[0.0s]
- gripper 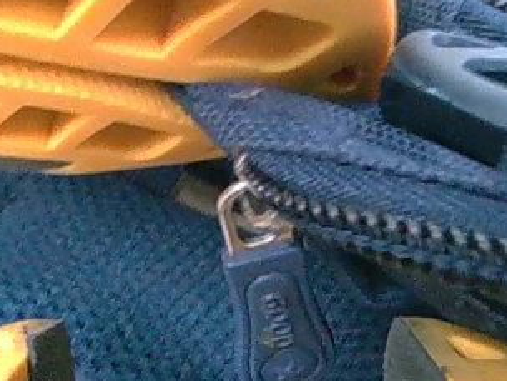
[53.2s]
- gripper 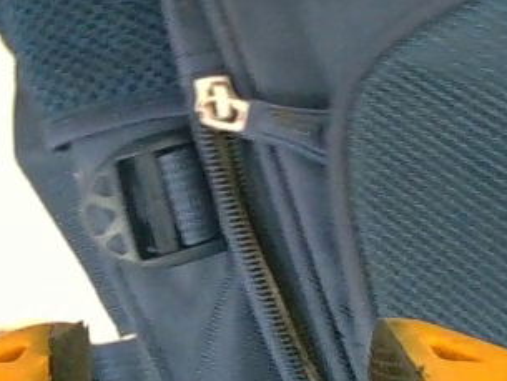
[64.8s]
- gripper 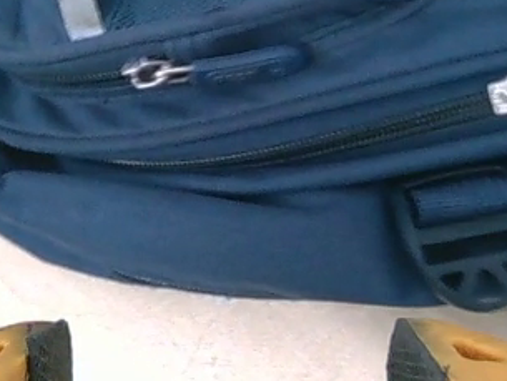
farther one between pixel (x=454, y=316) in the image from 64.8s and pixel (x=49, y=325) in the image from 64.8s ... Pixel (x=454, y=316) in the image from 64.8s
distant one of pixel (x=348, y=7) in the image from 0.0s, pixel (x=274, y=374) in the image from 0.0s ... Pixel (x=274, y=374) in the image from 0.0s
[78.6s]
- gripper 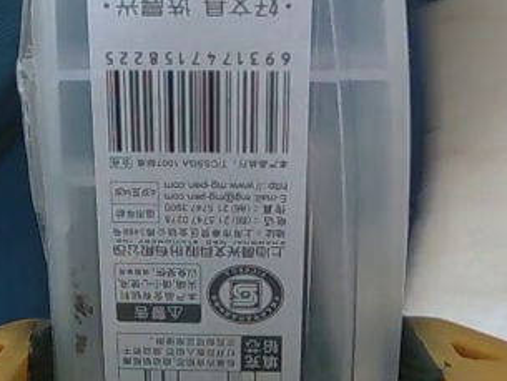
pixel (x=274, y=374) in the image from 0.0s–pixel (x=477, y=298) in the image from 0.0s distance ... 4 cm
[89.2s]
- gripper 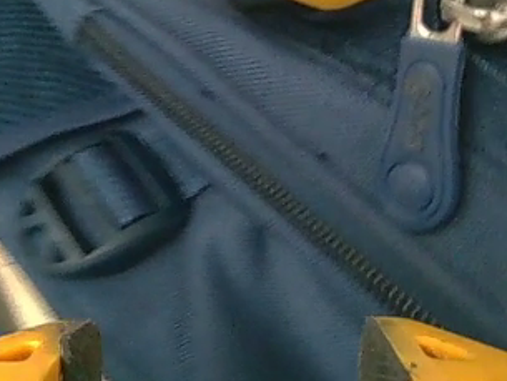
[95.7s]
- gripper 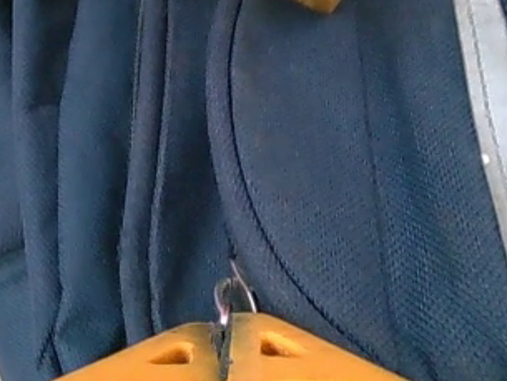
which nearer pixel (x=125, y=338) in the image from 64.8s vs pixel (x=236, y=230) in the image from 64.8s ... Pixel (x=236, y=230) in the image from 64.8s
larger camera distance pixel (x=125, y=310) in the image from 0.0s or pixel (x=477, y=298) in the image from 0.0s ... Pixel (x=125, y=310) in the image from 0.0s
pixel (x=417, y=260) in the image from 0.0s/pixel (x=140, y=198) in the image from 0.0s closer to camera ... Pixel (x=417, y=260) in the image from 0.0s
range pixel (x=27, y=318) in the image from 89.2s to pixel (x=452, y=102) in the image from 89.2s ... 16 cm
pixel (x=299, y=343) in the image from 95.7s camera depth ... 8 cm
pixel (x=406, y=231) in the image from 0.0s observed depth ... 7 cm
